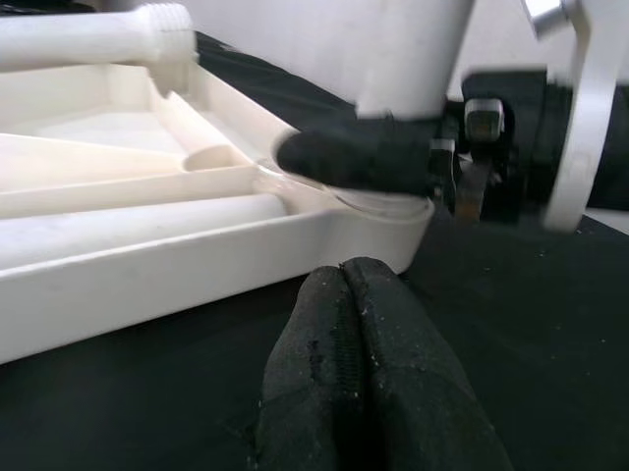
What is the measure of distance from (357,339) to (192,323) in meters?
0.123

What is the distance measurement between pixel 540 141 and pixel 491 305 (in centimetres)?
11.6

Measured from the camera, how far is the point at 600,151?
11.6cm

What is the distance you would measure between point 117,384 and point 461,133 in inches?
5.90

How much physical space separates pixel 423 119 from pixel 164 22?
27.9cm

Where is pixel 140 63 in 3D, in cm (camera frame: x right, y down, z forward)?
(-14.9, -14.6, 33.4)

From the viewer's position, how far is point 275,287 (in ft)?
0.651

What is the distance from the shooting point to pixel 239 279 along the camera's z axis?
0.175 metres

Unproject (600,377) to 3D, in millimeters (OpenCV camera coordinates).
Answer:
(131, 65, 186)

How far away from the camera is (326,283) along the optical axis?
0.080 m

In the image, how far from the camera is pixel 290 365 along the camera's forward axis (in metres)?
0.062

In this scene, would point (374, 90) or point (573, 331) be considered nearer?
point (374, 90)

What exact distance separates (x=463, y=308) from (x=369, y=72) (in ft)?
0.426

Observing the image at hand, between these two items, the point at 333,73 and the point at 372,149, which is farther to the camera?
the point at 333,73

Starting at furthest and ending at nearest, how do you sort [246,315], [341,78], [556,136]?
[341,78] > [246,315] > [556,136]

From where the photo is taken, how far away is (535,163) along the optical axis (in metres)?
0.128

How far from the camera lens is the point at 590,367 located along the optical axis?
190 millimetres

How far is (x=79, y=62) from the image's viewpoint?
1.022 feet

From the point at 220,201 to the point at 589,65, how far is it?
14.9 cm

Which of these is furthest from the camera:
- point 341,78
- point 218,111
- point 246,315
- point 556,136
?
point 341,78

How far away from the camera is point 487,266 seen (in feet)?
0.809

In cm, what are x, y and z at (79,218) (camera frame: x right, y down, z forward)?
(-9.3, -0.7, 15.5)
